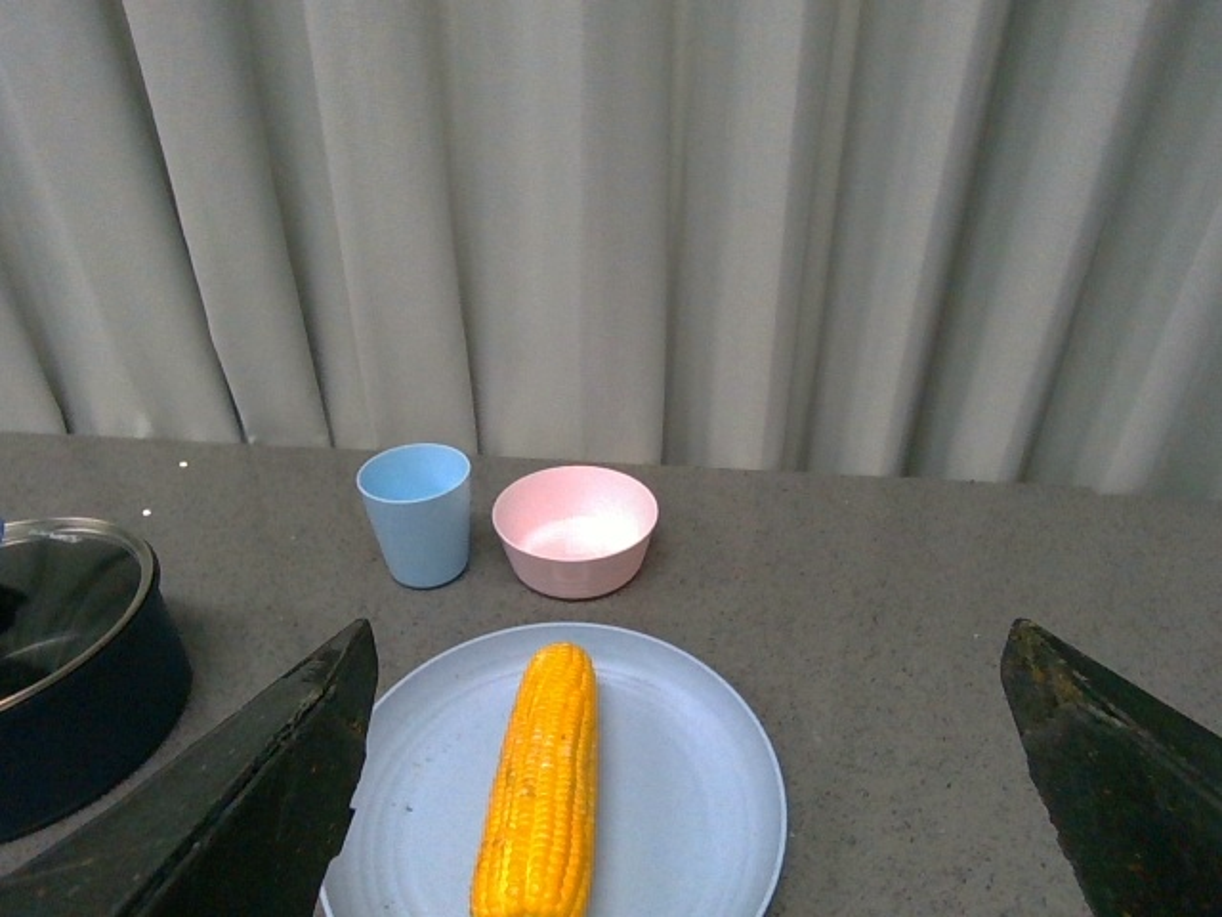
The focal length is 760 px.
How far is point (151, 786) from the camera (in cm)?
6.9
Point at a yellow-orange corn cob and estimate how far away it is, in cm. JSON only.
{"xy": [537, 851], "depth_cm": 31.9}
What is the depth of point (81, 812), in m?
0.40
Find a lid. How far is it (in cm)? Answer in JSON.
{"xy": [73, 574], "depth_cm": 47.9}
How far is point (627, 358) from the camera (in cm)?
66.3
